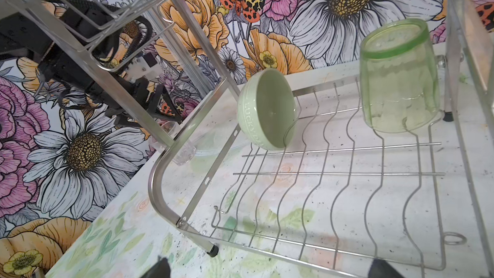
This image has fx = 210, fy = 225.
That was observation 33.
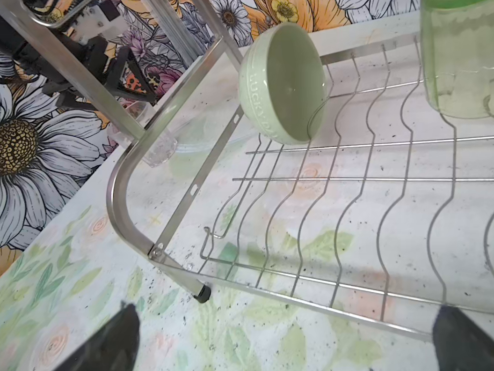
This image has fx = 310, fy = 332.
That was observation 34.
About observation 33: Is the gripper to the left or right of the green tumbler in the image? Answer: Left.
